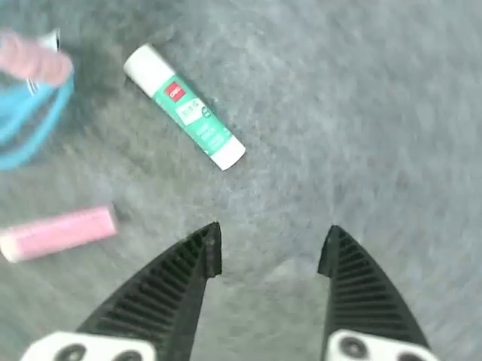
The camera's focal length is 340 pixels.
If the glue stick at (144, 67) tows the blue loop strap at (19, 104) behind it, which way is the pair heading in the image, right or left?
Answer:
Right
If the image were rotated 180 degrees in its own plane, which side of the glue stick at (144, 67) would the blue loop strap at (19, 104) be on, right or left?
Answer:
Right
